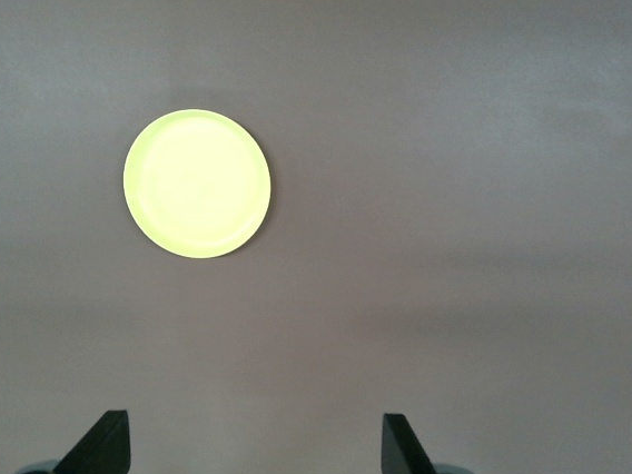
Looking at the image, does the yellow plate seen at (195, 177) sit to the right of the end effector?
No.
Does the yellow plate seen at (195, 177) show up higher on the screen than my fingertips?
Yes.
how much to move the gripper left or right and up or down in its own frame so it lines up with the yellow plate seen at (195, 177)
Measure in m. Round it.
0.11 metres to the left / 0.13 metres up.
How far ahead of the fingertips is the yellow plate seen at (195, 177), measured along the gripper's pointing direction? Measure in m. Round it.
0.41 metres.
